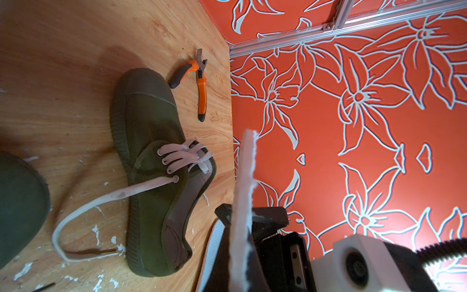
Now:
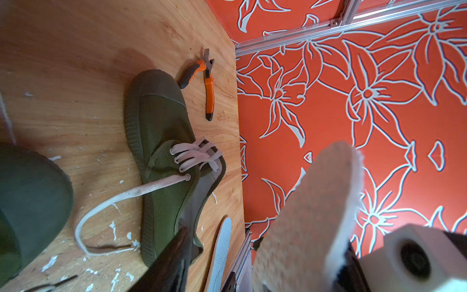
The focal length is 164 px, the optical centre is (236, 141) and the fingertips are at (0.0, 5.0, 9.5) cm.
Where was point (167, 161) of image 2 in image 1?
[154, 162]
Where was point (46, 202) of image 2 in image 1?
[17, 206]
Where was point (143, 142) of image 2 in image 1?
[129, 142]
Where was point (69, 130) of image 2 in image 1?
[48, 129]
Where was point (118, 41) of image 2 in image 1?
[105, 37]
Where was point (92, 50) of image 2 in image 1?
[75, 47]
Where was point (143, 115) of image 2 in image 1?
[130, 114]
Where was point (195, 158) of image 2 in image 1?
[183, 159]
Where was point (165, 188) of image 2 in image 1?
[151, 190]
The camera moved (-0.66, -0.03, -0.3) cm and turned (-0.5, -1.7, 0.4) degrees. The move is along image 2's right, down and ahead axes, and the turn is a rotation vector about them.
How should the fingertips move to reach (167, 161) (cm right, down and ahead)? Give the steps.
Same point in image 1: (154, 162)
Lens distortion: small
Without the rotation = (154, 162) rotated by (0.5, 1.7, -0.4) degrees = (160, 161)
Shift in x = 160 − 167 = -7 px, too small to triangulate
Depth ≈ 19.8 cm
Right of the camera = (x − centre x) × depth / focal length = (167 − 236) × 19.8 / 164 = -8.3 cm
Down from the camera = (y − centre y) × depth / focal length = (161 − 141) × 19.8 / 164 = 2.4 cm
Offset = (right, down, depth) − fingertips = (-8.3, 2.4, 19.8) − (0.0, 5.0, 9.5) = (-8.3, -2.6, 10.3) cm
Between the fingers? no
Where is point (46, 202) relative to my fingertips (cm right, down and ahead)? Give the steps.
Same point in image 1: (17, 206)
Lens distortion: small
Without the rotation = (17, 206) rotated by (0.5, 1.7, -0.4) degrees = (31, 203)
Shift in x = 31 − 46 = -15 px
Pixels from centre = 31 − 236 = -205 px
Depth = (focal length × move right − pixels from centre × move ahead) / shift = (164 × (-0.66) − (-205) × (-0.3)) / (-15) = (-108.24 − 61.5) / (-15) = -169.74 / (-15) = 11.3 cm
Right of the camera ≈ -13.1 cm
Down from the camera ≈ 4.0 cm
Offset = (right, down, depth) − fingertips = (-13.1, 4.0, 11.3) − (0.0, 5.0, 9.5) = (-13.1, -1.0, 1.8) cm
Between the fingers? no
